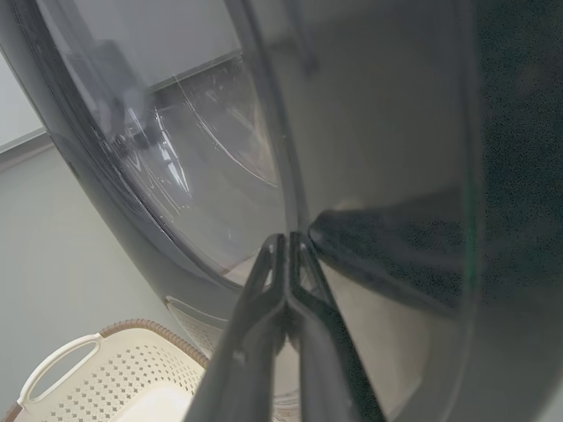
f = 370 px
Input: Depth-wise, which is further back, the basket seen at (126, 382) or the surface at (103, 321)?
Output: surface at (103, 321)
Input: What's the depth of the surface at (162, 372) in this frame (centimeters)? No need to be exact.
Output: 55
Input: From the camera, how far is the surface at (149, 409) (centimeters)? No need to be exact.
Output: 54
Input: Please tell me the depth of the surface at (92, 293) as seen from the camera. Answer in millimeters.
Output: 712
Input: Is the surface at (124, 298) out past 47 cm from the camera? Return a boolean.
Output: True
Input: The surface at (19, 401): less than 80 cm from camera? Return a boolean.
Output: True
